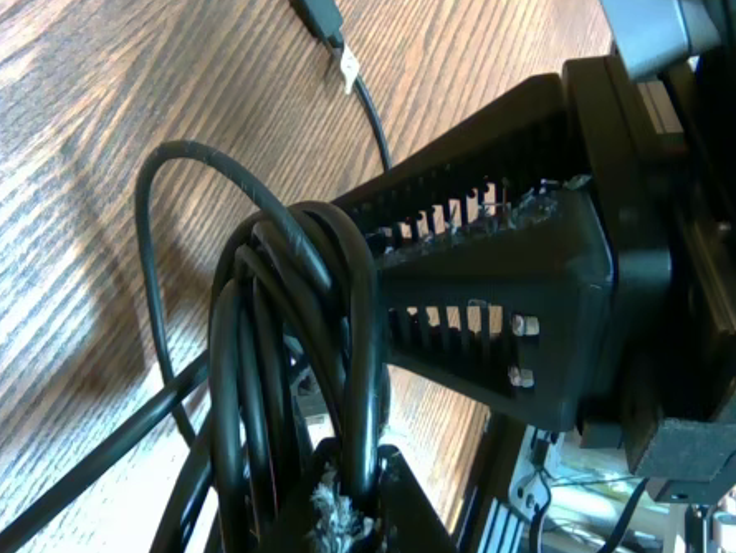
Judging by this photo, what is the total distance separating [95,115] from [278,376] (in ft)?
0.344

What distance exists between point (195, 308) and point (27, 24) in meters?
0.092

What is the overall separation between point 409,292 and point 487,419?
0.258 metres

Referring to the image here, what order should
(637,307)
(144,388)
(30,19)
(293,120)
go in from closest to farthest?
1. (637,307)
2. (30,19)
3. (144,388)
4. (293,120)

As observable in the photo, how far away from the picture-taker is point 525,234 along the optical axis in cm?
10.3

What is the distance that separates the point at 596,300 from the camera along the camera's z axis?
9.4 centimetres

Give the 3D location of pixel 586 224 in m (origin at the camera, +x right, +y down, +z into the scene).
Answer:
(0.040, -0.009, 0.098)

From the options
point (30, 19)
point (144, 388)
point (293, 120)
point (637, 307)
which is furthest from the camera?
point (293, 120)

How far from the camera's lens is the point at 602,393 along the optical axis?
0.380ft

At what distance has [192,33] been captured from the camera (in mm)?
174

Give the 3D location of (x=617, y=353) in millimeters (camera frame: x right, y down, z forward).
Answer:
(49, 15, 105)

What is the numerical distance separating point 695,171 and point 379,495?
0.085m

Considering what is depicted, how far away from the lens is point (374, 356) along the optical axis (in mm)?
83

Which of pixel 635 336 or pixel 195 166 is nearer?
pixel 635 336

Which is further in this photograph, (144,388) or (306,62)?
(306,62)

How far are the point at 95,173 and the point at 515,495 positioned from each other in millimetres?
294

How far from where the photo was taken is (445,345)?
137 millimetres

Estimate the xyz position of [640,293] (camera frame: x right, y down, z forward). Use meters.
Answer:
(0.047, 0.003, 0.093)

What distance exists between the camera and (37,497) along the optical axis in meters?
0.145

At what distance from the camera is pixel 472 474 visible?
33.8cm

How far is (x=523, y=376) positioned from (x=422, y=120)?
0.185 metres

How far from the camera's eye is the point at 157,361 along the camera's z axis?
0.171 metres
